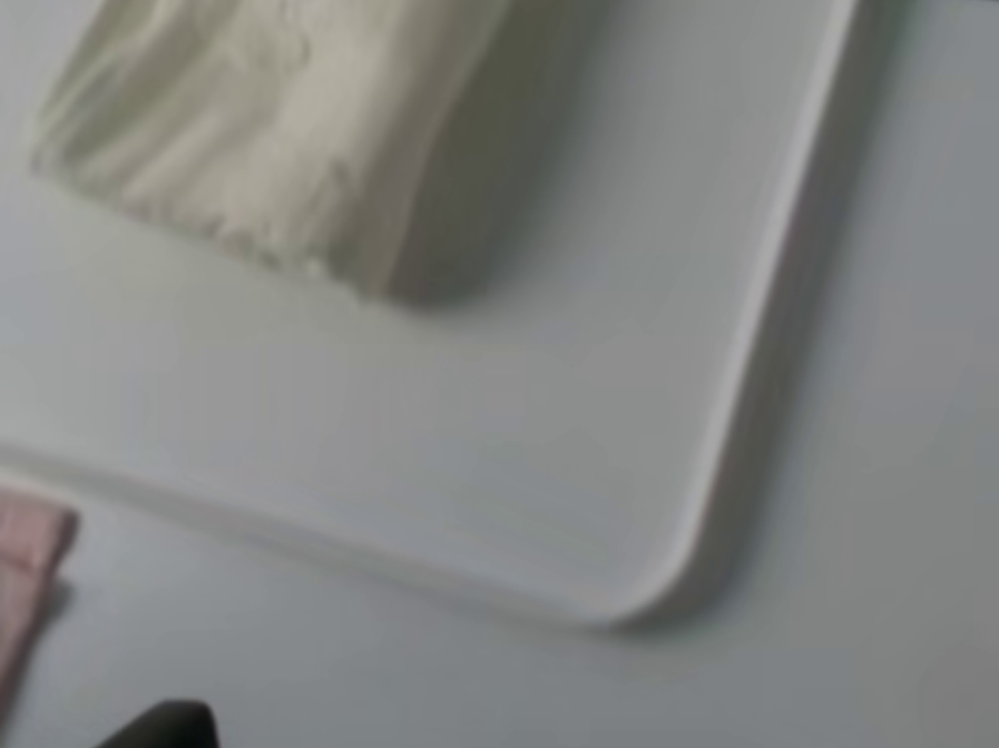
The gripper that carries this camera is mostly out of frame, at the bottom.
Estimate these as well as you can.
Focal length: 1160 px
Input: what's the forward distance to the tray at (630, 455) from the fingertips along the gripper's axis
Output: 8.8 in
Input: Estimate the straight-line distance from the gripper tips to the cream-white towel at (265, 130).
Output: 11.3 in
